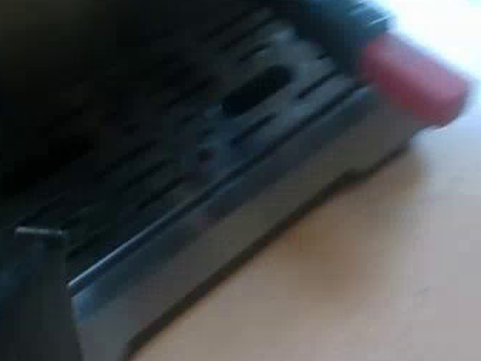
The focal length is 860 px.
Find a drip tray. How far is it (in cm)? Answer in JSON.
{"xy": [171, 161], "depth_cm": 43.7}
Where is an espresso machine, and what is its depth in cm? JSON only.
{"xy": [91, 91], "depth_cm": 47.4}
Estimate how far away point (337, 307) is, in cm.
44.3
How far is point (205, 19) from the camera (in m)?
0.532
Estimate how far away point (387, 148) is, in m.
0.507
